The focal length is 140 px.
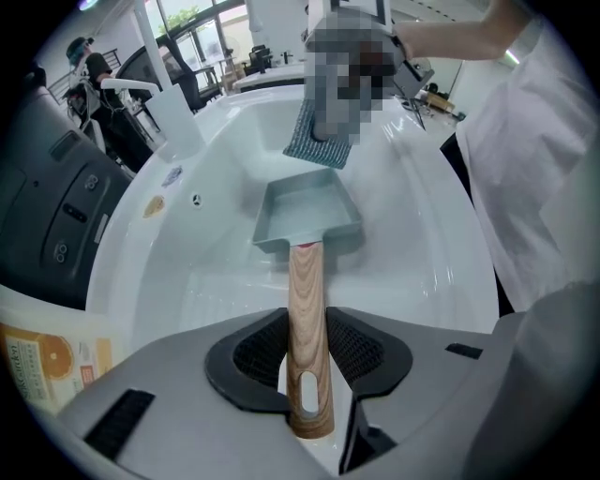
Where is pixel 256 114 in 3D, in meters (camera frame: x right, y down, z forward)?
(-0.119, -0.314, 0.279)

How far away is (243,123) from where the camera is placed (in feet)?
0.862

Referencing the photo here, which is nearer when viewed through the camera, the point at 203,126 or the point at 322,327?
the point at 322,327

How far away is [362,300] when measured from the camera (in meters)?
0.116

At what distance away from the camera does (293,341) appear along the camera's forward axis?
91 millimetres

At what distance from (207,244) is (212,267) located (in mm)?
49

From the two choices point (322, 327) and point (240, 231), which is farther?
point (240, 231)

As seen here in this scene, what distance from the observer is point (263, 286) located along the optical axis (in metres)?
0.141

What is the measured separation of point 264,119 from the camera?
0.290 m

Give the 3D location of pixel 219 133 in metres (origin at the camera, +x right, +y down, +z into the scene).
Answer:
(-0.158, -0.200, 0.207)

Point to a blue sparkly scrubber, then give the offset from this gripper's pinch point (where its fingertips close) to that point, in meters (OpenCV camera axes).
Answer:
[314, 142], offset (0.005, -0.172, 0.043)

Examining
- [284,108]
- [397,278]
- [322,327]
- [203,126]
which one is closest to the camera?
[322,327]

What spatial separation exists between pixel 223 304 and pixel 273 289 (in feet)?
0.203

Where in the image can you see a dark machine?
(56, 207)

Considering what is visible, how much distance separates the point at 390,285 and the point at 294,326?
0.300ft

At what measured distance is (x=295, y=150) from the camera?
157 millimetres

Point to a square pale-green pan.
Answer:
(309,217)

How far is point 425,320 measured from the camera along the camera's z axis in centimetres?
8.5

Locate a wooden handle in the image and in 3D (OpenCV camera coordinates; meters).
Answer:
(307, 329), at (0.002, 0.067, 0.095)

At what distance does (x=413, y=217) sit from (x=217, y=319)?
0.243 m

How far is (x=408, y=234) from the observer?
0.130 metres
